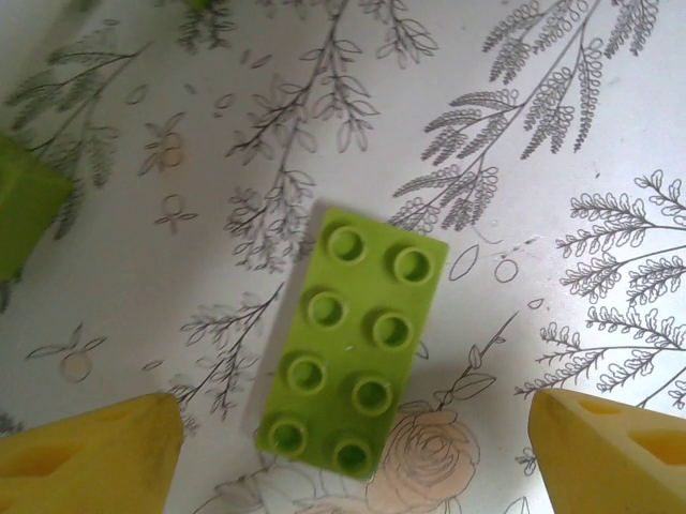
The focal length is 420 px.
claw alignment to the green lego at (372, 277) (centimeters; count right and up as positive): 0.4, 2.3
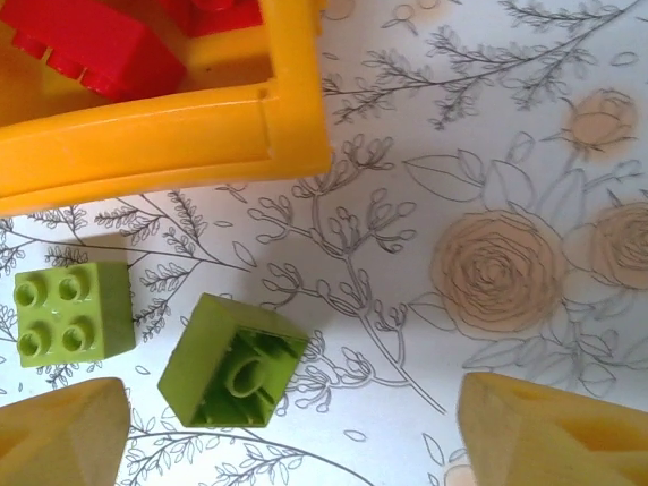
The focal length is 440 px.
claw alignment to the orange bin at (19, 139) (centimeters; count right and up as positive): -7.5, 4.3
